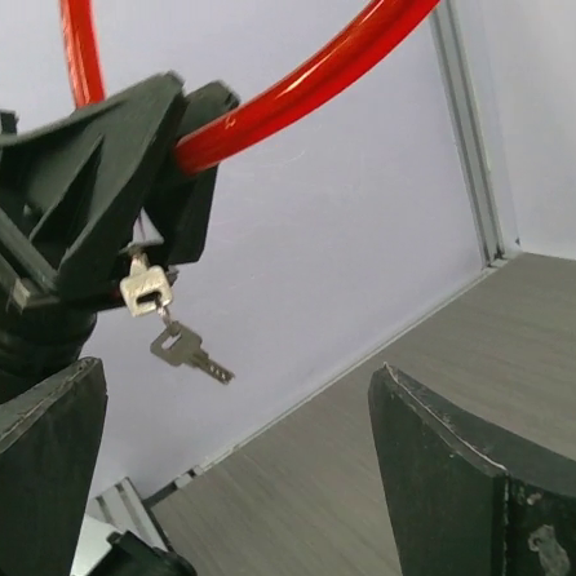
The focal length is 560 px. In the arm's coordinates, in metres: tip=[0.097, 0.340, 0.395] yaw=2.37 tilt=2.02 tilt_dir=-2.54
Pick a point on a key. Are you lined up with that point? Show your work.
Key: at (142, 287)
Going straight down, the gripper lands: below the image
Error right in the image ≈ -0.035 m
Error up in the image ≈ 0.073 m
Image right, in the arm's axes = (cos(yaw), sin(yaw)) = (cos(2.37), sin(2.37)) = (-0.717, 0.697)
Image up, in the arm's axes = (-sin(yaw), cos(yaw)) = (-0.697, -0.717)
Move = error right × image right + error up × image up = -0.035 × (-0.717, 0.697) + 0.073 × (-0.697, -0.717) = (-0.026, -0.077) m
Goal = tip + move = (0.097, 0.340) + (-0.026, -0.077) = (0.071, 0.263) m
Distance to move = √((-0.026)² + (-0.077)²) = 0.081 m
Lined up (within 0.02 m)? 0.081 ≥ 0.02, so no
